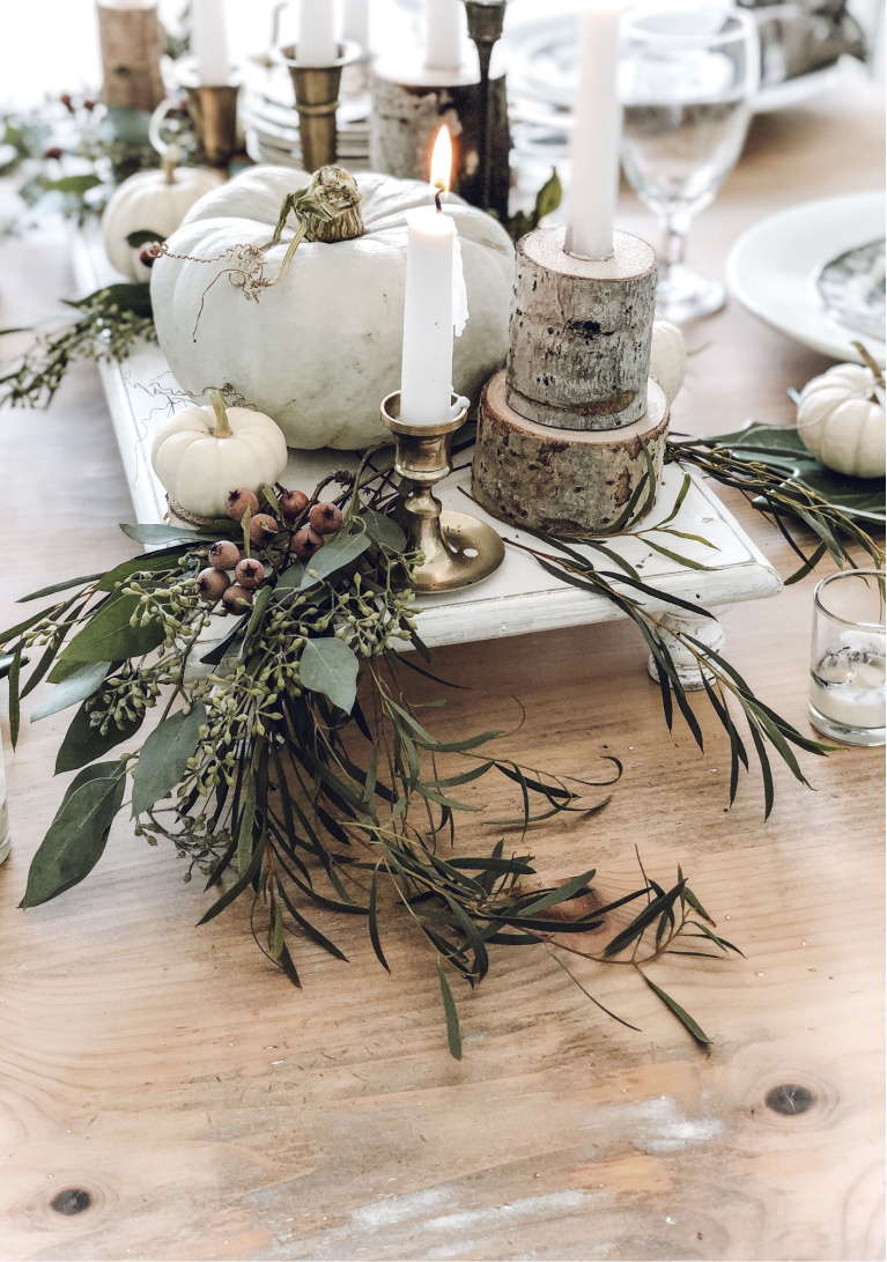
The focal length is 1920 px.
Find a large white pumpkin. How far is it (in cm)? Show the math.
Pixel: (320, 305)
Edges: (154, 310), (510, 301)
Apparent span = √((510 − 154)² + (310 − 301)²) = 356 px
Actual span ≈ 20.3 cm
Depth = focal length × actual span ÷ apparent span = 1920 × 20.3 ÷ 356 = 109.5 cm
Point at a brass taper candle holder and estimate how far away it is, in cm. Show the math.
Pixel: (428, 516)
Edges: (398, 390), (463, 584)
Apparent span = √((463 − 398)² + (584 − 390)²) = 205 px
Actual span ≈ 11.0 cm
Depth = focal length × actual span ÷ apparent span = 1920 × 11.0 ÷ 205 = 103.0 cm
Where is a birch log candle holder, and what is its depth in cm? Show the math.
Pixel: (573, 390)
Edges: (551, 531), (615, 234)
Apparent span = √((615 − 551)² + (531 − 234)²) = 304 px
Actual span ≈ 16.4 cm
Depth = focal length × actual span ÷ apparent span = 1920 × 16.4 ÷ 304 = 103.6 cm
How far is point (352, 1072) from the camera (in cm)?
90.7
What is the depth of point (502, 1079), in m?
0.91
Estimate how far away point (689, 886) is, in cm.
99.5
